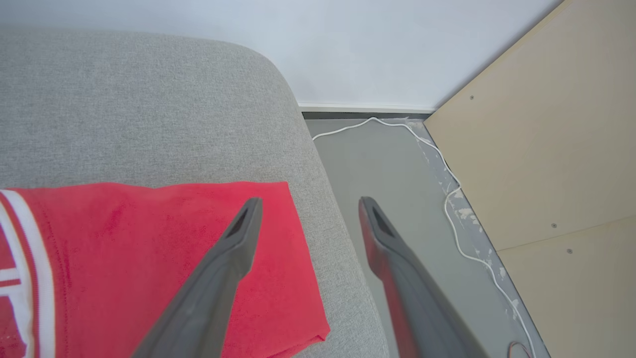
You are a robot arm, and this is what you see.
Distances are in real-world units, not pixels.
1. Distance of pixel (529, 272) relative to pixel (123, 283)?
Pixel (123, 283) and pixel (529, 272) sit about 1.017 m from each other.
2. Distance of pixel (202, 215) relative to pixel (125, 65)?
Pixel (125, 65) and pixel (202, 215) sit about 0.195 m from each other.
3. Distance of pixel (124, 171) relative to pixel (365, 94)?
Pixel (365, 94) and pixel (124, 171) sit about 0.685 m from each other.
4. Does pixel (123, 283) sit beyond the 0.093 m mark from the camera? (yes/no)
Yes
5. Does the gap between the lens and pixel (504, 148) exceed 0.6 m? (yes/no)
Yes
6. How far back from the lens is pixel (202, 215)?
From the lens, pixel (202, 215) is about 0.184 m away.
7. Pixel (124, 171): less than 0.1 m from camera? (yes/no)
No
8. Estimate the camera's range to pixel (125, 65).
From where the picture was taken, pixel (125, 65) is about 0.247 m away.
